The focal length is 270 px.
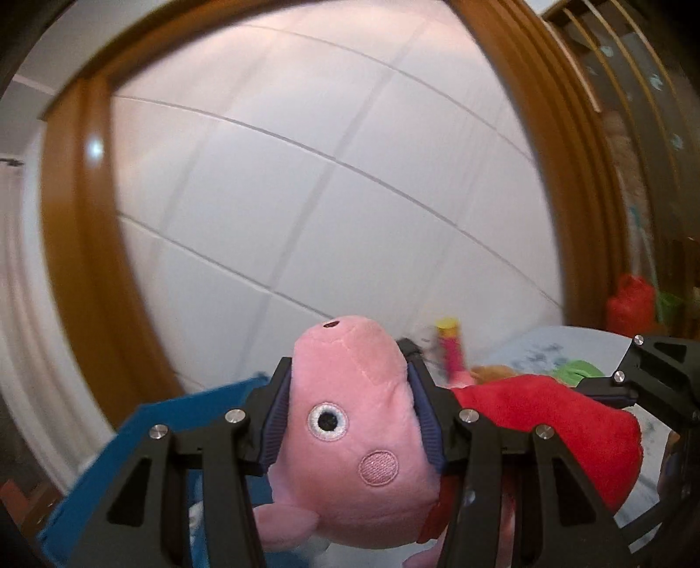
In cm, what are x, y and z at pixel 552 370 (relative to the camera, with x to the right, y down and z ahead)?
(59.4, 21.7, 59.6)

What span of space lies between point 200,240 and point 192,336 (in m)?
0.306

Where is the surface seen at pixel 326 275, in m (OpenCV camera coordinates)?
(-0.065, -0.059, 0.766)

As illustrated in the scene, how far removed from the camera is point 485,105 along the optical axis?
2.282ft

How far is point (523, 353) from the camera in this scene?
741mm

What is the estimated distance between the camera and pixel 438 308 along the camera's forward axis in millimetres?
816

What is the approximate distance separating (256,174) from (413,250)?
1.691 feet

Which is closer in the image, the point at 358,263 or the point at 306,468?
the point at 306,468

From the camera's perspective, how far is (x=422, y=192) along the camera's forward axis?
29.29 inches

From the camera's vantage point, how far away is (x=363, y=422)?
92 mm

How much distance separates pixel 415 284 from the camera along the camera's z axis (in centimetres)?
79.5

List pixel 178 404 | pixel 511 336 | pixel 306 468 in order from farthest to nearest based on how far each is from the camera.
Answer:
pixel 511 336
pixel 178 404
pixel 306 468

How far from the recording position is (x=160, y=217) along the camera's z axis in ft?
2.219

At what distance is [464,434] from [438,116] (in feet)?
3.037

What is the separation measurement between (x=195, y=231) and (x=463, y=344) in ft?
3.076

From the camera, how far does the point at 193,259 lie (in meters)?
0.715

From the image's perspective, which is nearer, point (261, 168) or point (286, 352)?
point (261, 168)

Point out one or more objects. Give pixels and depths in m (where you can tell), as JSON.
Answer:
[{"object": "pink pig plush", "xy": [346, 420], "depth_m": 0.094}, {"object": "white tiled wall", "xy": [333, 175], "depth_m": 0.712}, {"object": "blue container", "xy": [109, 456]}]
